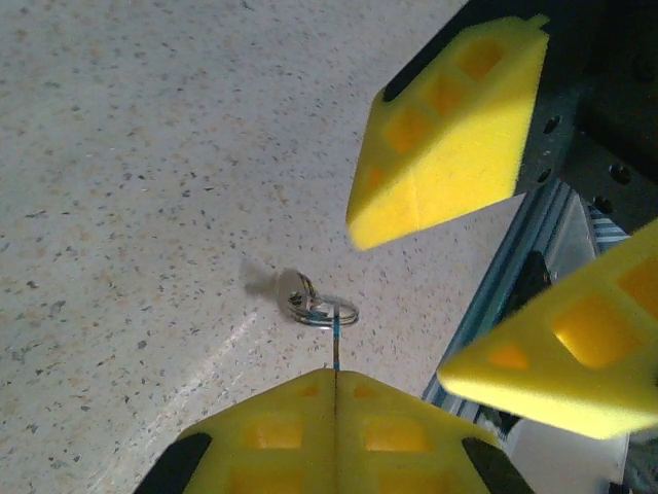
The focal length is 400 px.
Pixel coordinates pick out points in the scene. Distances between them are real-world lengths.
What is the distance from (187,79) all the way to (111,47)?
0.034 m

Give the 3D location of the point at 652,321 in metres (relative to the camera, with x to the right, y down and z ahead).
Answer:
(0.052, 0.012, 0.064)

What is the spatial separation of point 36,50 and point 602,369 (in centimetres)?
20.2

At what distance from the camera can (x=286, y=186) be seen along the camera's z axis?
0.755 feet

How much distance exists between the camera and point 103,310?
0.164 metres

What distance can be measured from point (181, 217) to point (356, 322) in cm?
13.3

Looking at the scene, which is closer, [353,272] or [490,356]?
[490,356]

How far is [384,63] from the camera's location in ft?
0.965

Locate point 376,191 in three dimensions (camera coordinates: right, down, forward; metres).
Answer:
(0.012, -0.013, 0.098)

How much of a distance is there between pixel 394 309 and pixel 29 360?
0.708 ft

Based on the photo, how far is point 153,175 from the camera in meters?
0.179

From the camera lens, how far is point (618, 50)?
9.4cm

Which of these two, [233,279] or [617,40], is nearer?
[617,40]

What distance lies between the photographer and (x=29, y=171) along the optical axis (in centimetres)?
14.8

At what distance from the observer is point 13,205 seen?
0.145m

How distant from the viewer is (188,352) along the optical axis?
0.188 m

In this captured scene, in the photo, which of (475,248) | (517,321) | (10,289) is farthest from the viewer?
(475,248)

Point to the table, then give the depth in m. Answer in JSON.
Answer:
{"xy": [123, 154], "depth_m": 0.171}
